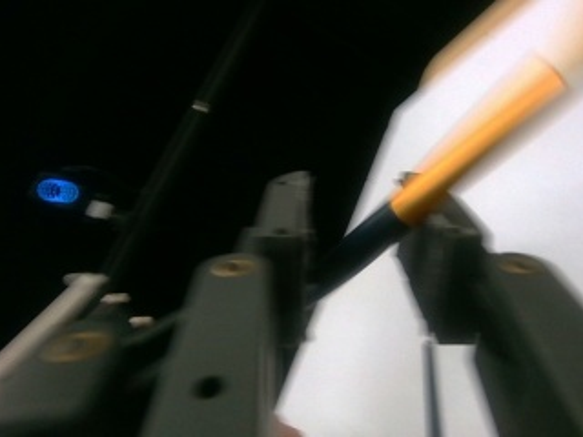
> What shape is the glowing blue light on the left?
The glowing blue light is oval.
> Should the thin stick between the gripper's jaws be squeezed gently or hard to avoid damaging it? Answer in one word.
Gently
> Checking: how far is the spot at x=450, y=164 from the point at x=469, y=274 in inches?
I'd say 0.9 inches.
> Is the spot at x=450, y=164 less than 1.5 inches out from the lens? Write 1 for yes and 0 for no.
0
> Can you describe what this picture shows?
A blurry, tilted close-up shows dark gripper parts around a thin orange and black stick, with a white surface on the right and a dark background on the left.
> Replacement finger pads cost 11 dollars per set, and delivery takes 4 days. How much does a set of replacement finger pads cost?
11 dollars per set
